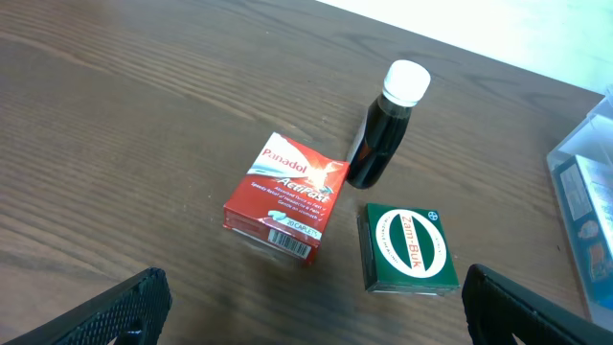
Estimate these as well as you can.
### Going by the picture, should the green Zam-Buk box at column 407, row 264 be shifted left or right to make it less off-centre?
1. left 2. right
1.

### If I tell the robot to shift its gripper leftward in the camera frame, will that help it reach the white cap at column 407, row 78?
1. no 2. yes
1.

### If the camera wanted to lean toward the white cap at column 407, row 78, which way would it lean, left or right?
1. left 2. right
2.

### To get closer to the dark bottle at column 381, row 129, which way should the gripper slide sideways in the camera's view, right or left?
1. right 2. left
1.

